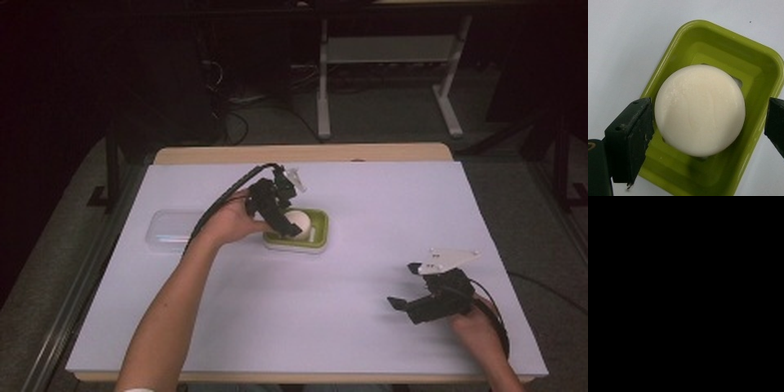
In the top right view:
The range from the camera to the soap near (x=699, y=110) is 5 inches.
